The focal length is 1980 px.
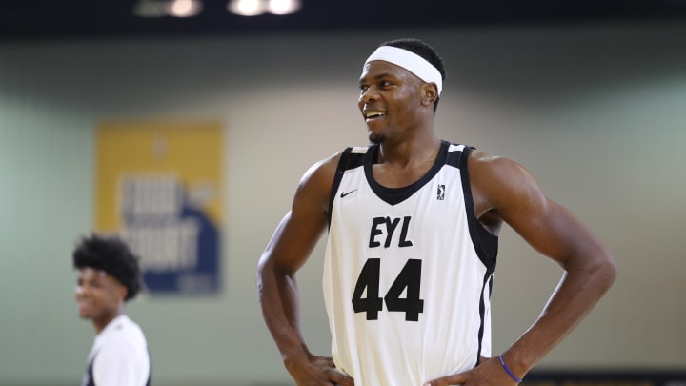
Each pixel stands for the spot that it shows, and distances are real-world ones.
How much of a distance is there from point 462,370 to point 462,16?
1063 cm

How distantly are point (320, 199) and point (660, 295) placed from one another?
32.3 feet

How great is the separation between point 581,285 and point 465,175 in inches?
18.1

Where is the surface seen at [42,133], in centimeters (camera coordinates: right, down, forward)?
(-260, -51, 1714)

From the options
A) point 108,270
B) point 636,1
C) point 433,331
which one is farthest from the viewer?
point 636,1

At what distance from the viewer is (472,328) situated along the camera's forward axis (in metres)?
5.37

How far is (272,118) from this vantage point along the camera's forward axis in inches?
650

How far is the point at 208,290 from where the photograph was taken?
16281mm

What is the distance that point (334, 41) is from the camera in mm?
16531

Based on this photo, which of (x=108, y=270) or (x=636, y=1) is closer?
(x=108, y=270)

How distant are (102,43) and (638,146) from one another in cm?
474

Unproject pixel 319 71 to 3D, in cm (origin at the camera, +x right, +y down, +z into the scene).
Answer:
(-19, -102, 1652)

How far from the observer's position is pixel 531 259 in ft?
50.9

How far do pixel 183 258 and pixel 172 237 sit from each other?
0.19 meters

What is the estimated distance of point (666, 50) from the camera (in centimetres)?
1575

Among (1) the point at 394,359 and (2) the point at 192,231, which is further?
(2) the point at 192,231

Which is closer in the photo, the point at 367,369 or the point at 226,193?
the point at 367,369

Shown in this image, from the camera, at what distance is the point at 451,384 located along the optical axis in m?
5.26

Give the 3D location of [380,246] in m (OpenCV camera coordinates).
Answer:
(0.10, 0.15, 5.40)

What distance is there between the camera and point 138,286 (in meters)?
9.56

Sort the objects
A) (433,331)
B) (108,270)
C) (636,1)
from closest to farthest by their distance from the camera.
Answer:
(433,331)
(108,270)
(636,1)

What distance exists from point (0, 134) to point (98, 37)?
4.14ft

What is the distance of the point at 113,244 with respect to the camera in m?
9.54
